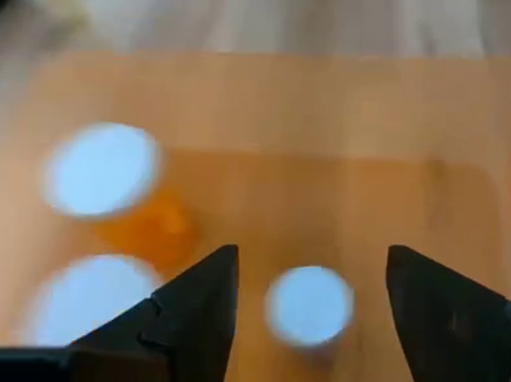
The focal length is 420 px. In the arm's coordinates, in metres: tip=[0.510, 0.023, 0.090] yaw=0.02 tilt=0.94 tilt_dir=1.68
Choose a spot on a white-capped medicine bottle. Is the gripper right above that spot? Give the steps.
White-capped medicine bottle: at (310, 305)
Where the gripper would land: (326, 308)
Gap right in the picture ≈ -0.006 m
Gap up in the picture ≈ 0.002 m
Picture right, in the arm's axes = (cos(yaw), sin(yaw)) = (cos(0.02), sin(0.02)) = (1.000, 0.020)
Picture up, in the arm's axes = (-sin(yaw), cos(yaw)) = (-0.020, 1.000)
Move = gap right * picture right + gap up * picture up = -0.006 * (1.000, 0.020) + 0.002 * (-0.020, 1.000) = (-0.006, 0.002) m
Goal = tip + move = (0.510, 0.023) + (-0.006, 0.002) = (0.504, 0.025) m
Distance to move = sqrt((-0.006)^2 + 0.002^2) = 0.006 m
Lined up (within 0.02 m)? 0.006 < 0.02, so yes
